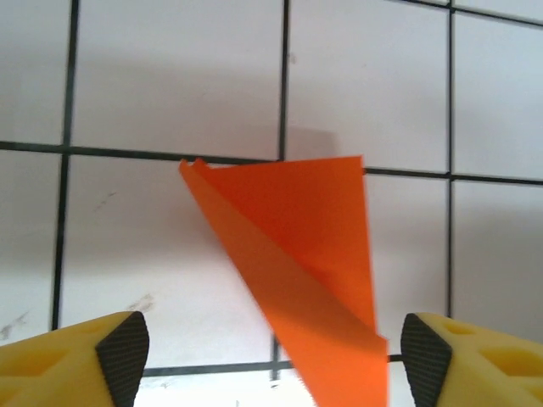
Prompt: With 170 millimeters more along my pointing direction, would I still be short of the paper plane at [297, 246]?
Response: no

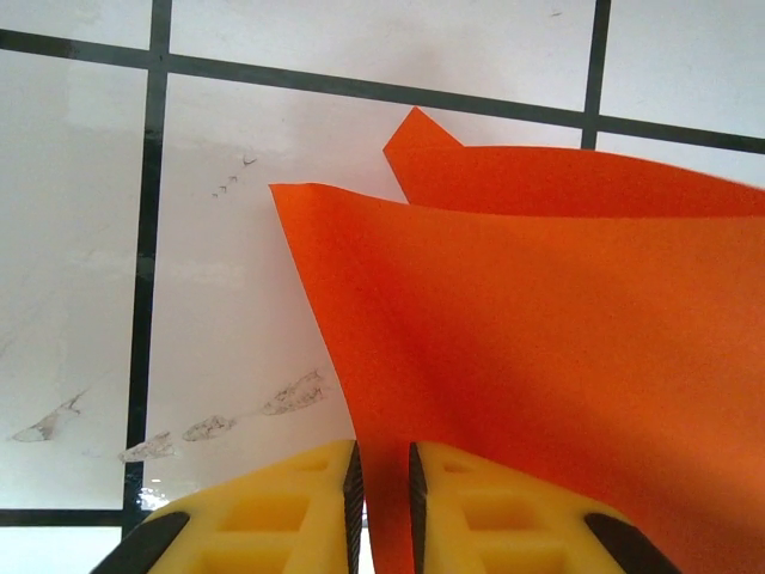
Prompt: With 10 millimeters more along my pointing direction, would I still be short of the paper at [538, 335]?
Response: yes

